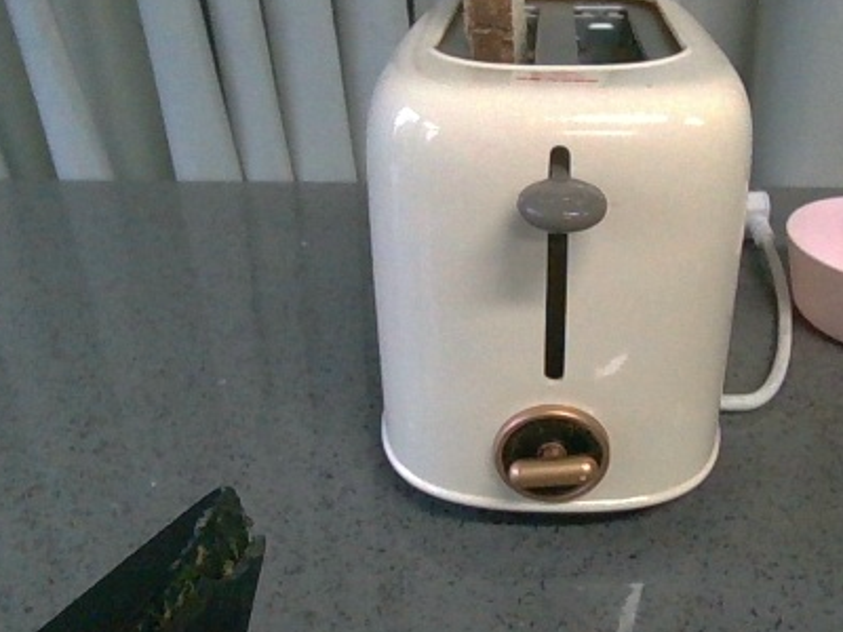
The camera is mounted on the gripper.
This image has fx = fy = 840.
[request] How far must the jaws travel forward to reach the level of the toaster at pixel column 559, row 192 in inches? Just the number.
[reply] 5.2
